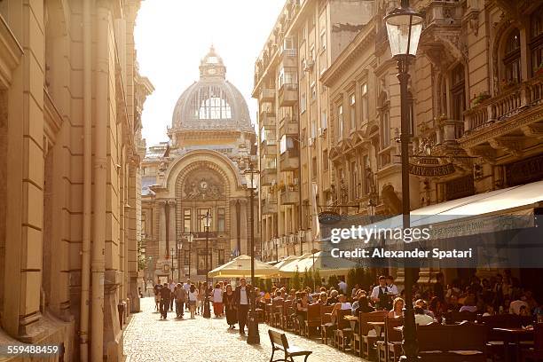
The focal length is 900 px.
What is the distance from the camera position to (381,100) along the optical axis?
31516 mm

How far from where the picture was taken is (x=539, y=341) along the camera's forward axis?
40.9ft

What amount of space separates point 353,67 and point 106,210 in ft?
75.0

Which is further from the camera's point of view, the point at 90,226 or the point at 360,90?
the point at 360,90

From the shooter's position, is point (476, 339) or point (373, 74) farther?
point (373, 74)

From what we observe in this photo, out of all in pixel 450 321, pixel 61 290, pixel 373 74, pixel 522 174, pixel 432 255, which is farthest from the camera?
pixel 373 74

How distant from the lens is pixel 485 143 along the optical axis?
2088cm

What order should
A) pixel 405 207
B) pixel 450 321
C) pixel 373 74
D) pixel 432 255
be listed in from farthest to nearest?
pixel 373 74 → pixel 432 255 → pixel 450 321 → pixel 405 207

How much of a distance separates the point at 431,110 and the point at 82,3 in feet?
47.3

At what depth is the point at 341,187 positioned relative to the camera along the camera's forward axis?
131ft

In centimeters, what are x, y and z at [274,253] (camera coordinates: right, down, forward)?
(21, 490, 6109)

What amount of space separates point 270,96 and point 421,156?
3981 centimetres

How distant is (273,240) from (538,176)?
42198mm

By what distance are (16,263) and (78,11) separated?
6.99 m

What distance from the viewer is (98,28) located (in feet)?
47.6

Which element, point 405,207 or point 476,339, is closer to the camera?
point 405,207

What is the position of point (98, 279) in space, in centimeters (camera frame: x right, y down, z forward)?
(-267, 153, 1395)

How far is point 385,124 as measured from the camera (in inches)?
1214

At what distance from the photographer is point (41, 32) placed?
9656 millimetres

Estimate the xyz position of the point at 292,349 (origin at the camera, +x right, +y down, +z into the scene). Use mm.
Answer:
(347, 2798, 15016)

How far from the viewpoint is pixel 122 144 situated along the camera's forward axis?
25266 mm

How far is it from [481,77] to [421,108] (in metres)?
4.93

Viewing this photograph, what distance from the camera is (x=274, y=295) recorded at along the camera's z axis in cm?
3566
